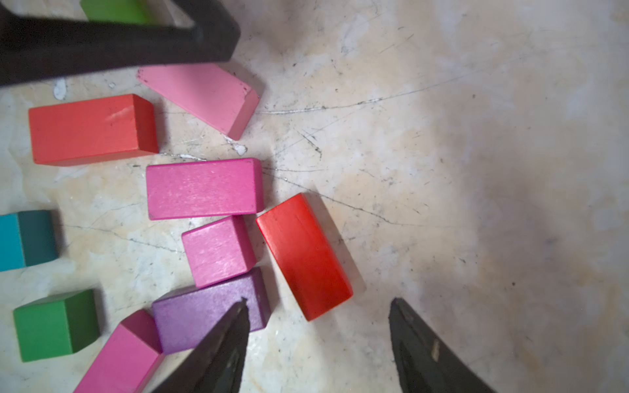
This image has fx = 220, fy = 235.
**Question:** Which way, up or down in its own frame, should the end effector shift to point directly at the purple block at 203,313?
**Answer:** down

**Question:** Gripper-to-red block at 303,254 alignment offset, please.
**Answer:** left 0.3 inches and up 0.3 inches

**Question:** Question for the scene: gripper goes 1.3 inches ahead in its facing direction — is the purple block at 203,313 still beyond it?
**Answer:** no

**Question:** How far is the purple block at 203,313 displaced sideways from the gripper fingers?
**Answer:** left 2.5 inches

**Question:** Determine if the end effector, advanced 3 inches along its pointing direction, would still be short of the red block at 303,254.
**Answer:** no

